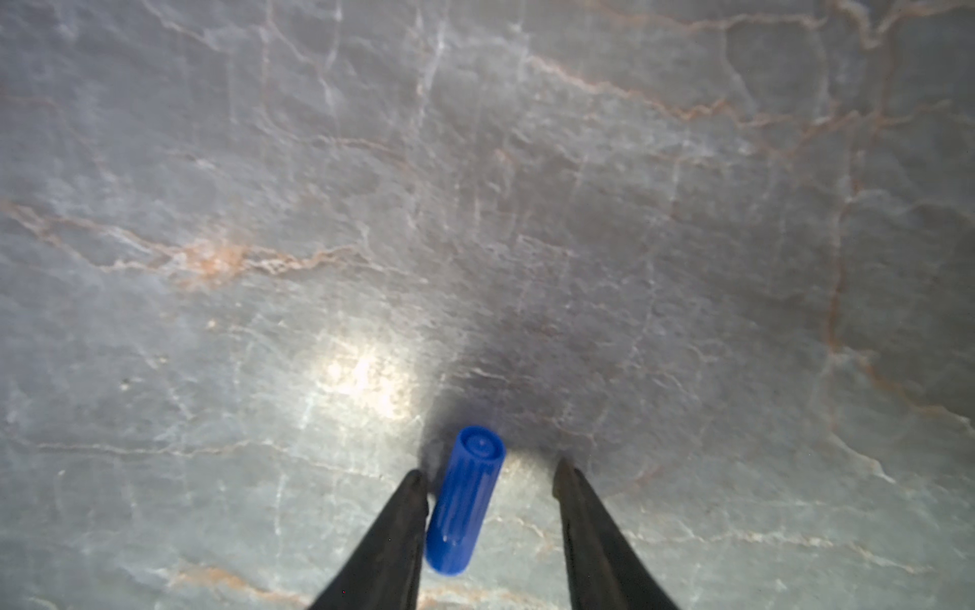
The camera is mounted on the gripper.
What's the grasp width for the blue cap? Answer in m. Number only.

0.013

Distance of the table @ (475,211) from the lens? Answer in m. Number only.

0.079

